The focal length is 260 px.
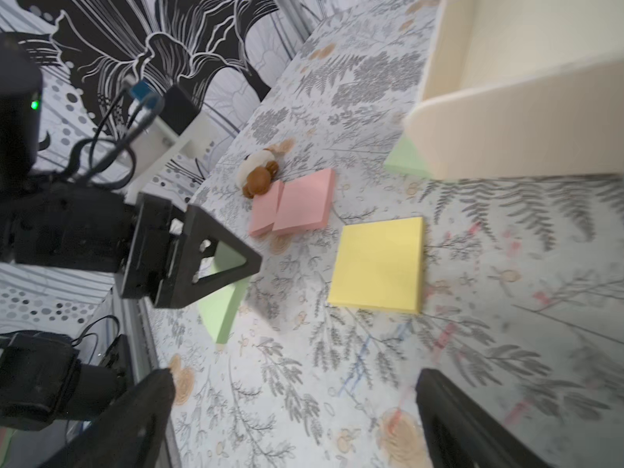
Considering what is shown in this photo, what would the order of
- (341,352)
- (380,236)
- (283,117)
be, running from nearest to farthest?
1. (341,352)
2. (380,236)
3. (283,117)

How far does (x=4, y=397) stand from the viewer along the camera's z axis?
251 millimetres

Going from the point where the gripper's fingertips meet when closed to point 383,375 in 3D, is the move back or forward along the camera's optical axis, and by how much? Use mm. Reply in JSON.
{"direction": "forward", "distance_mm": 104}

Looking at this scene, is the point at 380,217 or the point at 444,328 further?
the point at 380,217

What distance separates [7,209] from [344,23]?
616mm

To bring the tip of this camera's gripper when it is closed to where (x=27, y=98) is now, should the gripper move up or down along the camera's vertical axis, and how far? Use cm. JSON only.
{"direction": "up", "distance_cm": 10.7}

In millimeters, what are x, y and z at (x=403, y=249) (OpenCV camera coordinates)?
(76, 12, 228)

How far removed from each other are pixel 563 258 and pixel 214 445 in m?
0.318

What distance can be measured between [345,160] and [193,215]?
0.222 meters

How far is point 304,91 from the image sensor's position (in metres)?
0.506

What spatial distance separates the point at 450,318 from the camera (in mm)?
194

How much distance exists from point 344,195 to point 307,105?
24.1 cm

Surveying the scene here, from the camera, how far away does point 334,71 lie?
47.3 cm

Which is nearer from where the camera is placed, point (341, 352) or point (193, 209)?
point (193, 209)

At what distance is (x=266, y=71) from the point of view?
67.3 centimetres

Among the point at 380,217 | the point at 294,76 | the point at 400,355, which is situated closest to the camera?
the point at 400,355

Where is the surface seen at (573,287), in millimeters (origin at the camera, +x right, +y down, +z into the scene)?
(155, 30, 167)

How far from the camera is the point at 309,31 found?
67.9 centimetres

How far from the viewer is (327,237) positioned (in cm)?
29.6

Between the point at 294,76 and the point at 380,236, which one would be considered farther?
the point at 294,76

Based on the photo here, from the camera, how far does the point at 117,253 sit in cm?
17.2

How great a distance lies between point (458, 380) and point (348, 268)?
0.111 meters

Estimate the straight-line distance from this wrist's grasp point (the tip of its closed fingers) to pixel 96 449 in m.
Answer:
0.058

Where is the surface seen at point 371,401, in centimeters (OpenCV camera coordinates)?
(4.3, 11.4, 19.5)

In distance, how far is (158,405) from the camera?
8.3cm

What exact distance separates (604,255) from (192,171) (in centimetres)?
68.4

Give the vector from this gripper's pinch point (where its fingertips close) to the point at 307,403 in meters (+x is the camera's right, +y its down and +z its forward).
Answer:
(0.002, 0.082, 0.125)
